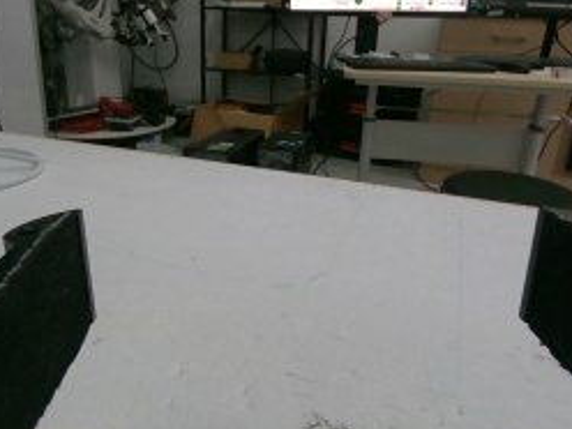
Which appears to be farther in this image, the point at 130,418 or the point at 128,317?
the point at 128,317

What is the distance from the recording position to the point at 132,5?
2868 millimetres

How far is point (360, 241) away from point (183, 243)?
0.11 metres

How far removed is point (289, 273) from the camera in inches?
11.19

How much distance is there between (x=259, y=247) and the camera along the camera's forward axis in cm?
31.2

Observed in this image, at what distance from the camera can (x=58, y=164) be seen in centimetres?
45.4

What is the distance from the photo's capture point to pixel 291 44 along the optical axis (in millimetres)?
3287

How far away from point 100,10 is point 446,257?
2.80 m

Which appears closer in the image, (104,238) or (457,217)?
(104,238)

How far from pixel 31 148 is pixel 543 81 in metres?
1.31

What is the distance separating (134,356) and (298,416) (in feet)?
0.24

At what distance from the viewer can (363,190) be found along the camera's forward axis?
42.9cm

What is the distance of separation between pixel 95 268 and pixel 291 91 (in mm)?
3072

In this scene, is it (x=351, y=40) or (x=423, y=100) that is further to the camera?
(x=351, y=40)

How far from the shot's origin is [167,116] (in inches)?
121.65

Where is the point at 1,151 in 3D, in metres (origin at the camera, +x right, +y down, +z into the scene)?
(-0.281, -0.063, 0.475)

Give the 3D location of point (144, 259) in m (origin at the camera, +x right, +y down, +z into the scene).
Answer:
(-0.083, 0.026, 0.288)

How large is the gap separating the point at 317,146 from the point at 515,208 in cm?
263.5

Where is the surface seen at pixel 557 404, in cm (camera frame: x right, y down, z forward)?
(10.3, 7.3, 19.7)

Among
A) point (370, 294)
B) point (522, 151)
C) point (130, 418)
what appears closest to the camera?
point (130, 418)

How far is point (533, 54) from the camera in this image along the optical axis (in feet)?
7.47

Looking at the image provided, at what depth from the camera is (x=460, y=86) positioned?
4.568 ft

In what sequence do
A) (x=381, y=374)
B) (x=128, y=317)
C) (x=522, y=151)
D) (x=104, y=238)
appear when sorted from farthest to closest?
(x=522, y=151)
(x=104, y=238)
(x=128, y=317)
(x=381, y=374)
